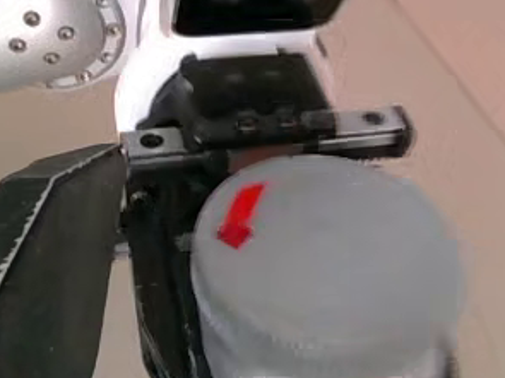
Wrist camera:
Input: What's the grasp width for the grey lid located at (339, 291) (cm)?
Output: 4.5 cm
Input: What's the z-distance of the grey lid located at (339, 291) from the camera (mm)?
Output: 107 mm
